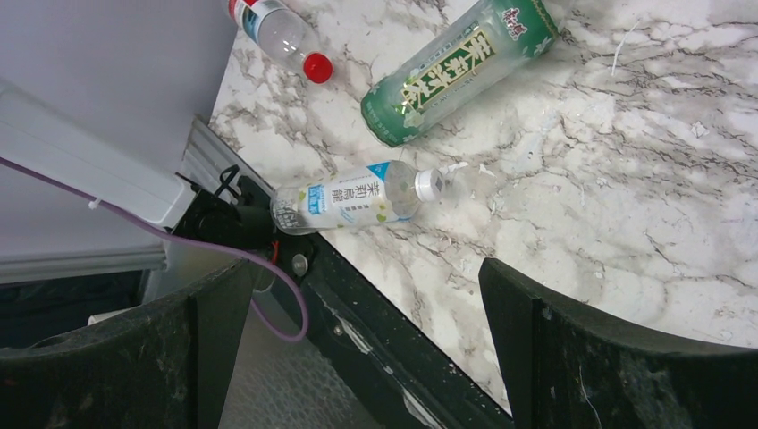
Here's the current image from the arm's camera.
To guard the white bottle at x=374, y=194 against a sideways collision with the green bottle at x=506, y=30, on which side of the white bottle at x=374, y=194 should a bumper go, left or right?
(1) left
(2) right
Answer:
2
When the white bottle at x=374, y=194 is spotted after the green bottle at x=506, y=30 during a straight side-to-side glance across the photo, toward which side, left or right, is the glance moving?
(1) left
(2) right
Answer:
1
